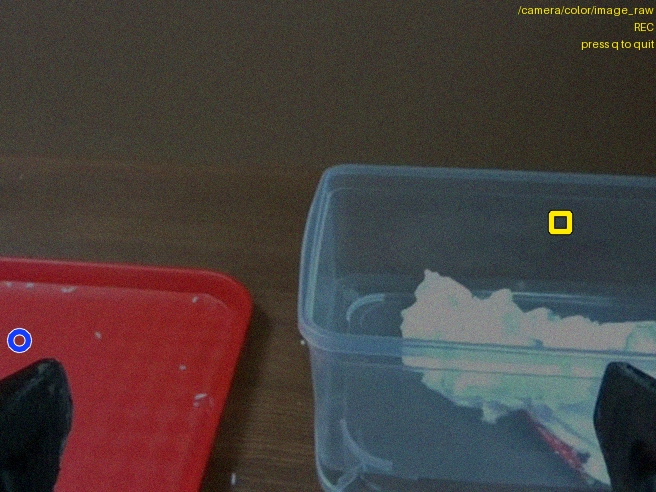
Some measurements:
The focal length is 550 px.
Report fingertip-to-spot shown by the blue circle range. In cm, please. Something like 35 cm.
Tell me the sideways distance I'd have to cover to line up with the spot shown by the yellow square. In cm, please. I'd say 16 cm to the right.
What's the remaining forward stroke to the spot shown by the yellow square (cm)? Roughly 28 cm ahead of the tips.
